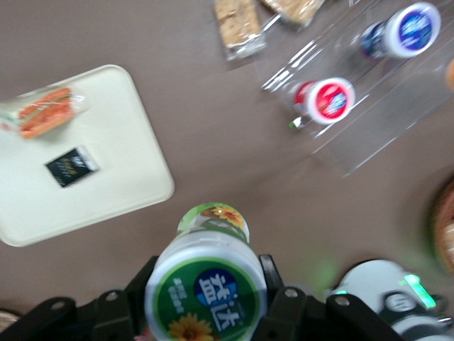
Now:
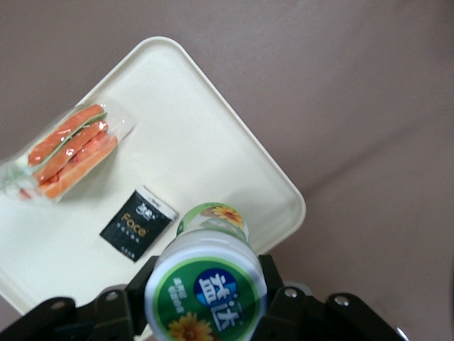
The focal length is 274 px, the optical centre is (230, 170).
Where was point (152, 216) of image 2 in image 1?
[82, 165]
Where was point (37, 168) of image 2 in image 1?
[21, 121]
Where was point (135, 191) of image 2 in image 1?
[76, 148]
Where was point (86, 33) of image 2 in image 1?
[74, 43]
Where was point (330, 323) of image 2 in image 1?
on the gripper
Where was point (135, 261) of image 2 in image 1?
[63, 187]
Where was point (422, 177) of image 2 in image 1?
[241, 195]
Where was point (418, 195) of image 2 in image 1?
[237, 204]
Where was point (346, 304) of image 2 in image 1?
on the gripper
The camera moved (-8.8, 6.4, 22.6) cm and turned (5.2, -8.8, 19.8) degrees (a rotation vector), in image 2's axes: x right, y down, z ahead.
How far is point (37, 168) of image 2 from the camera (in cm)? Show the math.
In image 1: (21, 121)
Lens distortion: small
With the camera's turn undone = (21, 121) rotated by (-5.2, 8.8, -19.8) degrees = (81, 209)
Parallax in x = 81 - 37 = 44 px
Pixels from centre = 81 - 230 = -149 px
Depth = (focal length × move right - pixels from centre × move ahead) / parallax = (274 × (-8.8) - (-149) × 22.6) / 44 = (-2411.2 - (-3367.4)) / 44 = 956.2 / 44 = 21.7 cm
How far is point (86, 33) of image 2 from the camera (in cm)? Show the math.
In image 1: (74, 43)
Lens distortion: small
With the camera's turn undone = (74, 43) rotated by (-5.2, 8.8, -19.8) degrees = (103, 127)
Parallax in y = 127 - 33 = 94 px
Pixels from centre = 127 - 170 = -43 px
Depth = (focal length × move down - pixels from centre × move ahead) / parallax = (274 × 6.4 - (-43) × 22.6) / 94 = (1753.6 - (-971.8)) / 94 = 2725.4 / 94 = 29.0 cm
